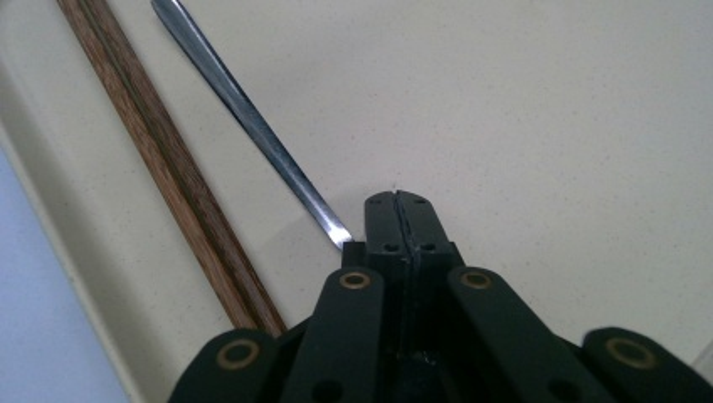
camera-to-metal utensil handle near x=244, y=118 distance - 13 cm
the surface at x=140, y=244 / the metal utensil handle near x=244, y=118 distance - 5 cm
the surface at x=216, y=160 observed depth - 12 cm
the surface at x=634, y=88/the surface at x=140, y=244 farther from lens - the surface at x=634, y=88
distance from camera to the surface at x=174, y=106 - 13 cm
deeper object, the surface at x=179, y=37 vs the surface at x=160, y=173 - the surface at x=179, y=37
